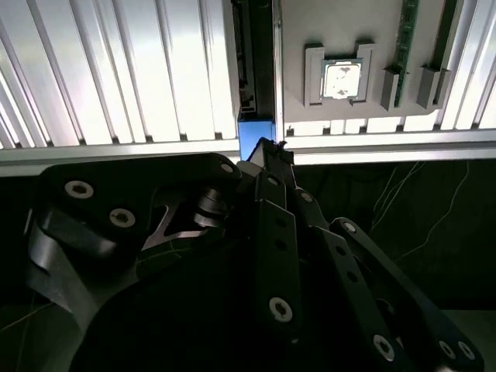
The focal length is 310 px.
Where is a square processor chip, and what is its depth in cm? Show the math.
Position in the image: (342, 74)
Edge pixels: (342, 60), (342, 98)
Span in the image = 98 - 60 = 38 px
Real span ≈ 3.4 cm
Distance = focal length * real span / span in the image = 310 * 3.4 / 38 = 27.7 cm
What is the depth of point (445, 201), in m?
1.367
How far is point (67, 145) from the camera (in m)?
0.353
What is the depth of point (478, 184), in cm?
132.0
